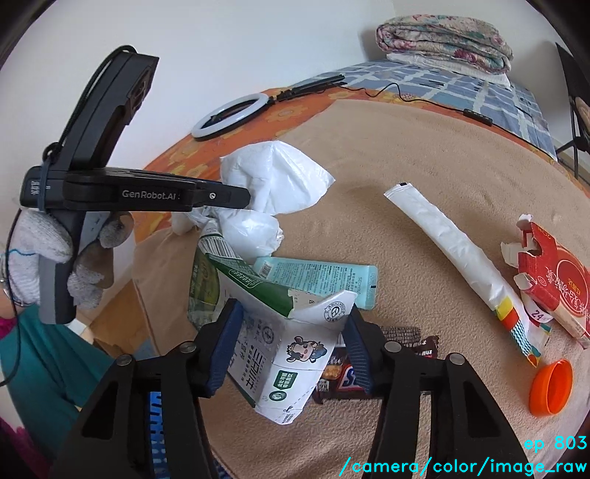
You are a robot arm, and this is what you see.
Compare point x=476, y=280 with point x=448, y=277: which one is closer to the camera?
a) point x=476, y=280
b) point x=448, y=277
a
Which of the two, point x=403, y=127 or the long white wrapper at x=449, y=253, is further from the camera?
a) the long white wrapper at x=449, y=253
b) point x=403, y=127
b
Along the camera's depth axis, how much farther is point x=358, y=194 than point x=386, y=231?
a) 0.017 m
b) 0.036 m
b
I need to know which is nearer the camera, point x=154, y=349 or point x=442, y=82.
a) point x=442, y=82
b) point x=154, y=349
b
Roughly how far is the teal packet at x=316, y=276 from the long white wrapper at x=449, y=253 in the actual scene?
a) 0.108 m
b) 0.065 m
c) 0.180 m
a
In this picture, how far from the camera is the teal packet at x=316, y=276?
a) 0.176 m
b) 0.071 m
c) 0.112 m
a
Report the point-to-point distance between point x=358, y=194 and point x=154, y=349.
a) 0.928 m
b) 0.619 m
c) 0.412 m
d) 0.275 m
d
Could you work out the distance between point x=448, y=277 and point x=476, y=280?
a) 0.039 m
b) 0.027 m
b
